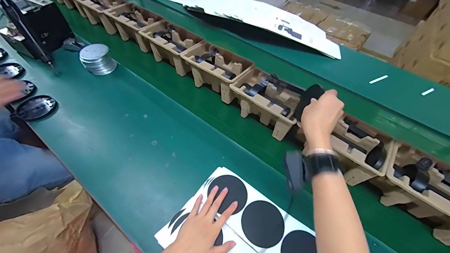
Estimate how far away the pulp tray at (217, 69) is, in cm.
69.9
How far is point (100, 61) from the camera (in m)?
0.684
